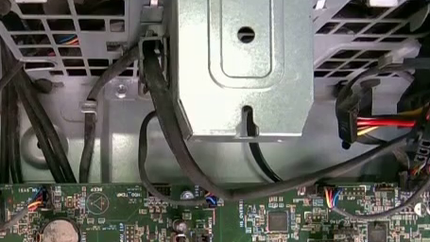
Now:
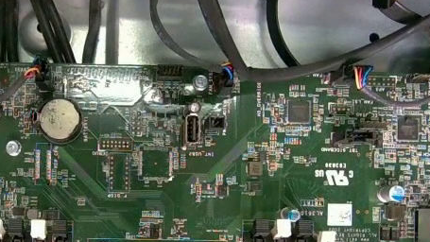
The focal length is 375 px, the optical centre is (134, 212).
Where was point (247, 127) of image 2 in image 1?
[230, 237]
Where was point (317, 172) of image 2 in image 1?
out of view
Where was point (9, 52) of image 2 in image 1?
[12, 168]
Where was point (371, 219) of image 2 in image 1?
out of view
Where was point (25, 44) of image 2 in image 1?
[26, 157]
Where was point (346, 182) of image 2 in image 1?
out of view
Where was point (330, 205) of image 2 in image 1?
out of view
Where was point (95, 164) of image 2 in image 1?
out of view
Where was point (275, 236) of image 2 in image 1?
out of view
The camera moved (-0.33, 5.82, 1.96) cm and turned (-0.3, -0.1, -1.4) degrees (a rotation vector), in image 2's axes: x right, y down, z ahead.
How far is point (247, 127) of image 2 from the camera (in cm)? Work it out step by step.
In image 1: (230, 237)
Lens distortion: small
With the camera's turn undone = (230, 237) rotated by (0.3, 0.1, 1.4) degrees = (230, 237)
Disparity in y = 237 - 127 = 110 px
Pixels from centre = 237 - 212 = 25 px
Depth = (focal length * move down - pixels from centre * move ahead) / disparity = (375 * 5.82 - 25 * 1.96) / 110 = (2182.5 - 49) / 110 = 2133.5 / 110 = 19.4 cm
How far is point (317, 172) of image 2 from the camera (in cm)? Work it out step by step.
In image 1: out of view, so can't triangulate
Depth by eye ~ 19.3 cm
